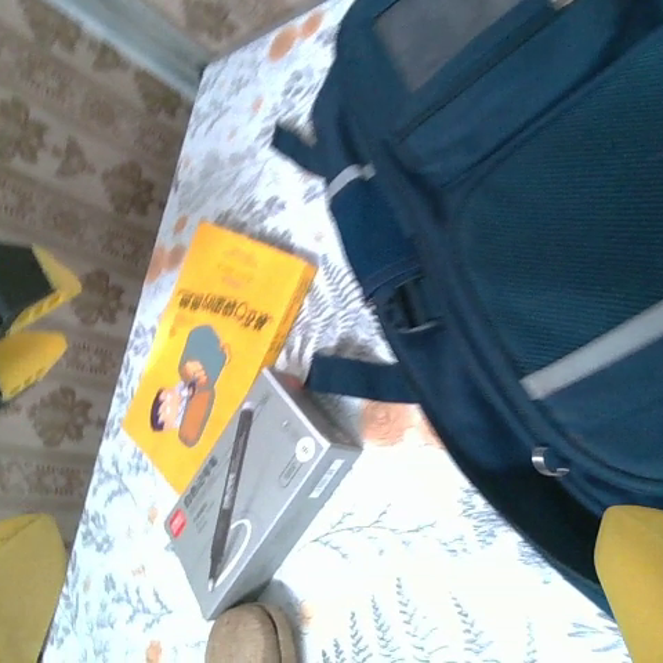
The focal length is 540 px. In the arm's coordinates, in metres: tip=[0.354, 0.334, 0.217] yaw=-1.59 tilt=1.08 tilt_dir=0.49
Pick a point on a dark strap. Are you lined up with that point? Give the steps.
Dark strap: at (339, 376)
Going straight down, the gripper lands at: (641, 557)
Error right in the picture ≈ -0.144 m
Error up in the picture ≈ 0.112 m
Picture right, in the arm's axes = (cos(yaw), sin(yaw)) = (cos(-1.59), sin(-1.59)) = (-0.019, -1.000)
Picture up, in the arm's axes = (-sin(yaw), cos(yaw)) = (1.000, -0.019)
Move = error right × picture right + error up × picture up = -0.144 × (-0.019, -1.000) + 0.112 × (1.000, -0.019) = (0.115, 0.142) m
Target = tip + move = (0.354, 0.334) + (0.115, 0.142) = (0.469, 0.476) m
Length of the move = √(0.115² + 0.142²) = 0.183 m
Lined up (within 0.02 m)? 0.183 ≥ 0.02, so no
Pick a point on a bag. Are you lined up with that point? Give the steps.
Bag: at (537, 166)
Going straight down, the gripper lands at: (641, 557)
Error right in the picture ≈ 0.016 m, ignoring height (the point only appears left of the landing spot because of the viewpoint)
Error up in the picture ≈ 0.151 m
Picture right, in the arm's axes = (cos(yaw), sin(yaw)) = (cos(-1.59), sin(-1.59)) = (-0.019, -1.000)
Picture up, in the arm's axes = (-sin(yaw), cos(yaw)) = (1.000, -0.019)
Move = error right × picture right + error up × picture up = 0.016 × (-0.019, -1.000) + 0.151 × (1.000, -0.019) = (0.151, -0.019) m
Target = tip + move = (0.354, 0.334) + (0.151, -0.019) = (0.505, 0.315) m
Length of the move = √(0.151² + (-0.019)²) = 0.152 m
Lined up (within 0.02 m)? 0.152 ≥ 0.02, so no
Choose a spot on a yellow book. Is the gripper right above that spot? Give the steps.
Yellow book: at (241, 289)
Going straight down, the gripper lands at: (641, 557)
Error right in the picture ≈ -0.243 m
Error up in the picture ≈ 0.212 m
Picture right, in the arm's axes = (cos(yaw), sin(yaw)) = (cos(-1.59), sin(-1.59)) = (-0.019, -1.000)
Picture up, in the arm's axes = (-sin(yaw), cos(yaw)) = (1.000, -0.019)
Move = error right × picture right + error up × picture up = -0.243 × (-0.019, -1.000) + 0.212 × (1.000, -0.019) = (0.217, 0.239) m
Target = tip + move = (0.354, 0.334) + (0.217, 0.239) = (0.571, 0.573) m
Length of the move = √(0.217² + 0.239²) = 0.323 m
Lined up (within 0.02 m)? 0.323 ≥ 0.02, so no
